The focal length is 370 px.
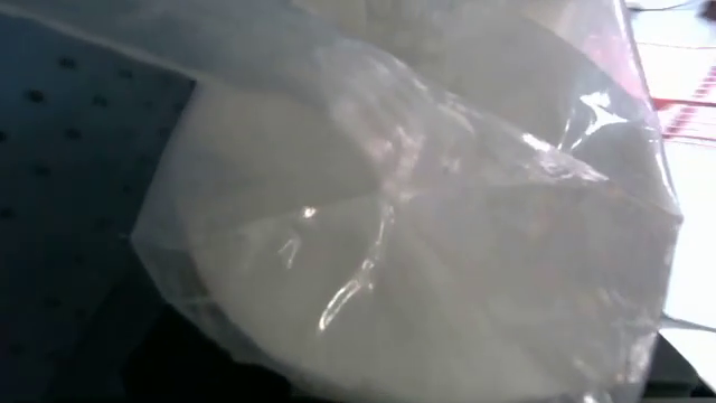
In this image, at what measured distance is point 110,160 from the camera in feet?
0.72

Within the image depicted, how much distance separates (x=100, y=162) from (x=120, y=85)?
0.05m

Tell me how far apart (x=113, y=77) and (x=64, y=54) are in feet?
0.08

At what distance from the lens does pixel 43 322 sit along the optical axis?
19.8 cm

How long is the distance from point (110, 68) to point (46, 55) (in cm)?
3.1

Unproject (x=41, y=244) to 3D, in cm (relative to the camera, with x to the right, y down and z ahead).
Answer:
(-16.7, 1.9, 19.4)

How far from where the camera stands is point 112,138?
22.0 cm

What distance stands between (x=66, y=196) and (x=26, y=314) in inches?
2.51

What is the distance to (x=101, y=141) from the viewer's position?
0.706ft

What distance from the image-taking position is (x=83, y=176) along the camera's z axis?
0.687ft

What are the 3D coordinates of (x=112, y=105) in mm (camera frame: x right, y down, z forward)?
(-145, -61, 218)

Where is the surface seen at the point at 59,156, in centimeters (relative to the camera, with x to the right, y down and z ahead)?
(-16.0, -2.8, 19.7)

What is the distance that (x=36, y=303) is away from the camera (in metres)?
0.19

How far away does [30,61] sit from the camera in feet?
0.60

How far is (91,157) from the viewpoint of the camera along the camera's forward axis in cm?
21.2

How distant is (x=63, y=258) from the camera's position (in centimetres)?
20.5
